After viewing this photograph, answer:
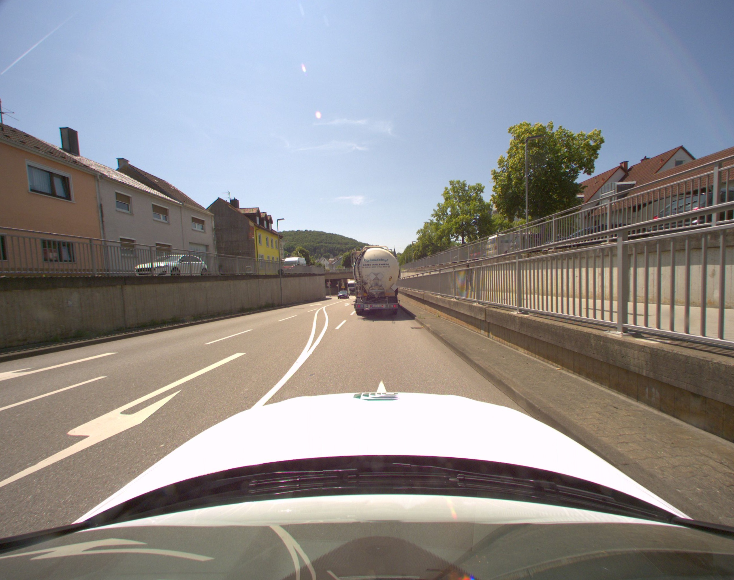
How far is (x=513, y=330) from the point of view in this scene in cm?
600

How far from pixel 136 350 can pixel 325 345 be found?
4969 mm

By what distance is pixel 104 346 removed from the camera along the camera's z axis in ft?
26.3

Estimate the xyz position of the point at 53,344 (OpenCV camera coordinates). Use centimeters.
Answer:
(-887, 155, 766)

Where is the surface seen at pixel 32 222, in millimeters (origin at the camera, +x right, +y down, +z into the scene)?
(-16722, -3202, 13530)

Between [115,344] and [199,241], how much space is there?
2180cm

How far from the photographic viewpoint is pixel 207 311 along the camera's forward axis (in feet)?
51.3

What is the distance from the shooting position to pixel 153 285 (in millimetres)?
11934

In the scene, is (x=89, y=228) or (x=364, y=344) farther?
(x=89, y=228)

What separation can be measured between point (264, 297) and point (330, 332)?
1561cm

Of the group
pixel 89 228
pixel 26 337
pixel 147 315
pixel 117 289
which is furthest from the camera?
pixel 89 228

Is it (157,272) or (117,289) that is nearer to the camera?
(117,289)

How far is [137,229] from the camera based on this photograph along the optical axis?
778 inches

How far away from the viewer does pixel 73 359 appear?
642 cm

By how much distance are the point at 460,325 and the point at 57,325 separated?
12723 millimetres

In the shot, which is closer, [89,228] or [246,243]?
[89,228]

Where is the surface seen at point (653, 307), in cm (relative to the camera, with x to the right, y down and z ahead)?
(309, 21, 301)

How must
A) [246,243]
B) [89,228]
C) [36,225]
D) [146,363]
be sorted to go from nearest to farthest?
[146,363] < [36,225] < [89,228] < [246,243]

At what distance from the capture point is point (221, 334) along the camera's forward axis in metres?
9.79

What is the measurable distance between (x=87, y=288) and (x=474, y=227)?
29.2 metres

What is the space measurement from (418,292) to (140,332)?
14733mm

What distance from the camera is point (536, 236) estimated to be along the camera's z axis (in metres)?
11.3

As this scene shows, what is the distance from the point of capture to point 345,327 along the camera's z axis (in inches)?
438
